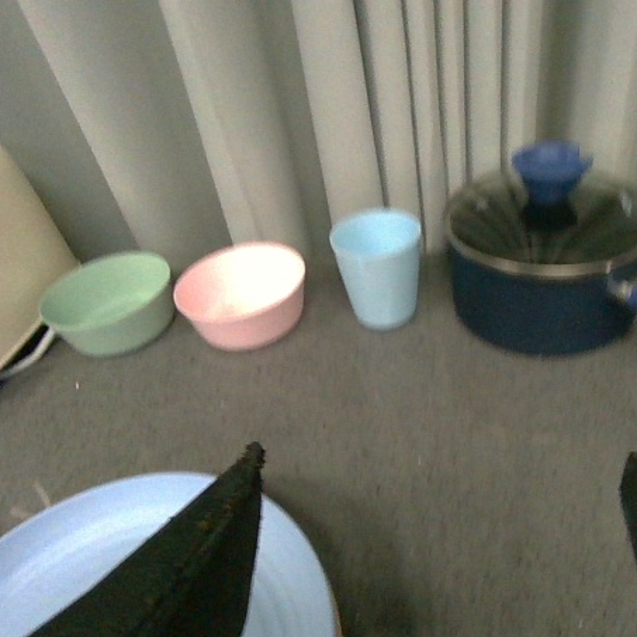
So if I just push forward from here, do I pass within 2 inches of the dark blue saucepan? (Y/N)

N

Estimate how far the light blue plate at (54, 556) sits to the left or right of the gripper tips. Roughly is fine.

8 inches left, approximately.

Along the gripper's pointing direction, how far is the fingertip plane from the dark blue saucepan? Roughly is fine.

Roughly 11 inches.

